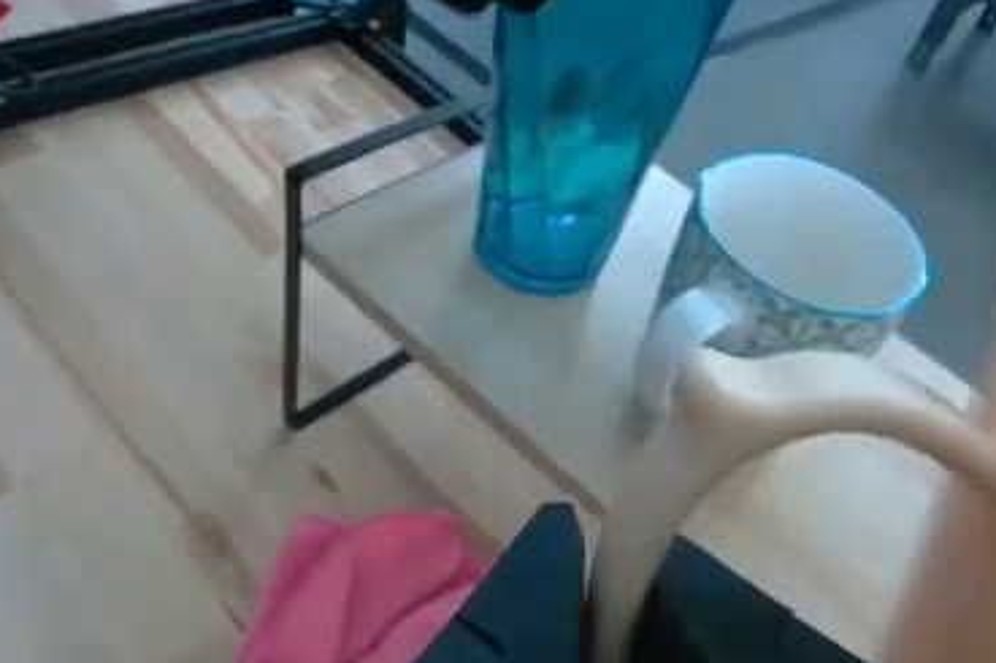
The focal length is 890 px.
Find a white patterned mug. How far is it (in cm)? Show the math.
Location: (797, 261)
Edge pixels: (659, 295), (907, 227)
Span in pixels = √((907 − 659)² + (295 − 227)²) = 257 px
Real span ≈ 9.2 cm
Depth = focal length × real span ÷ span in pixels = 890 × 9.2 ÷ 257 = 31.9 cm
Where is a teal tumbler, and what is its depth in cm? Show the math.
Location: (599, 58)
Edge pixels: (495, 41), (671, 127)
Span in pixels = √((671 − 495)² + (127 − 41)²) = 196 px
Real span ≈ 7.3 cm
Depth = focal length × real span ÷ span in pixels = 890 × 7.3 ÷ 196 = 33.1 cm
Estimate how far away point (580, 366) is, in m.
0.381
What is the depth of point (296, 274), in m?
0.416
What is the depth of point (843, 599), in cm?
33.3
